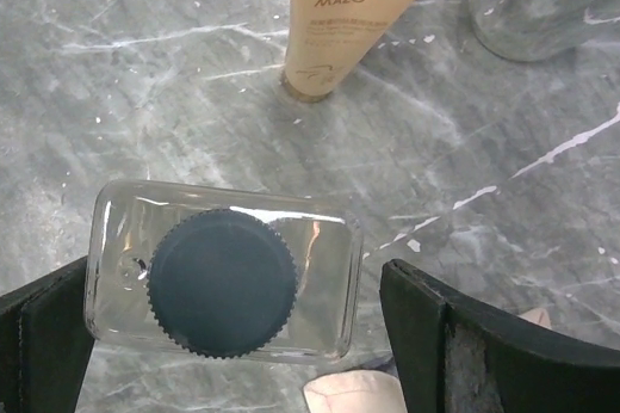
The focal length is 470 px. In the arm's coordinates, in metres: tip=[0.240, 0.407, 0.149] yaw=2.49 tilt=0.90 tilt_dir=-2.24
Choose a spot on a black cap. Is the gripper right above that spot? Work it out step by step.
Black cap: at (223, 272)
Where the gripper would land: (250, 263)
Error right in the picture: about -0.005 m
Error up in the picture: about 0.004 m
Picture right, in the arm's axes = (cos(yaw), sin(yaw)) = (cos(2.49), sin(2.49)) = (-0.795, 0.606)
Picture up, in the arm's axes = (-sin(yaw), cos(yaw)) = (-0.606, -0.795)
Move = error right * picture right + error up * picture up = -0.005 * (-0.795, 0.606) + 0.004 * (-0.606, -0.795) = (0.002, -0.006) m
Target = tip + move = (0.240, 0.407) + (0.002, -0.006) = (0.242, 0.401) m
Length of the move = sqrt(0.002^2 + (-0.006)^2) = 0.006 m
Lined up (within 0.02 m)? 0.006 < 0.02, so yes
